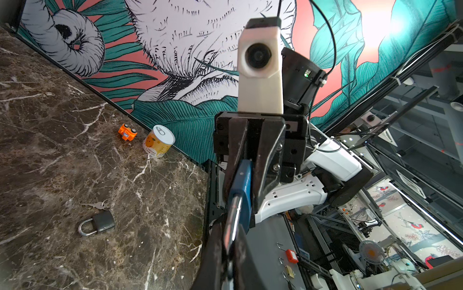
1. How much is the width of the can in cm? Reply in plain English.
For the can, the width is 7.2 centimetres.
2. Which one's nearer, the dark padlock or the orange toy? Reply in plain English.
In this photo, of the dark padlock and the orange toy, the one closer to the camera is the dark padlock.
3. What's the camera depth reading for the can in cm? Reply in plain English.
From where the picture was taken, the can is about 47.6 centimetres away.
